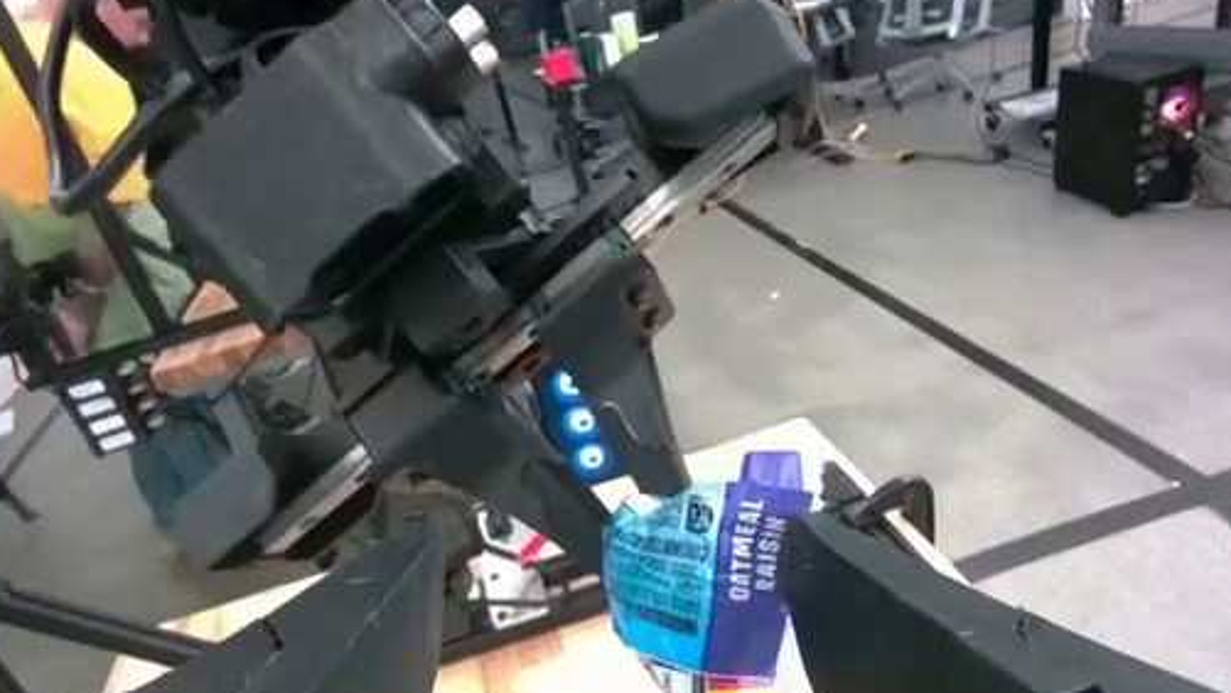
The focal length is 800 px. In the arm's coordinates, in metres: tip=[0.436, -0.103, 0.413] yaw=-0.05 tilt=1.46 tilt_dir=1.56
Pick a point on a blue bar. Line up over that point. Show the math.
Blue bar: at (708, 573)
Going straight down, the gripper lands at: (672, 682)
Offset right in the image ≈ 0.010 m
Offset up in the image ≈ 0.005 m
Image right, in the arm's axes = (cos(yaw), sin(yaw)) = (cos(-0.05), sin(-0.05)) = (0.999, -0.050)
Image up, in the arm's axes = (-sin(yaw), cos(yaw)) = (0.050, 0.999)
Move = offset right × image right + offset up × image up = 0.010 × (0.999, -0.050) + 0.005 × (0.050, 0.999) = (0.010, 0.004) m
New position = tip + move = (0.436, -0.103) + (0.010, 0.004) = (0.446, -0.099) m
Length of the move = √(0.010² + 0.004²) = 0.011 m
Lined up before moving (within 0.02 m)? 0.011 < 0.02, so yes
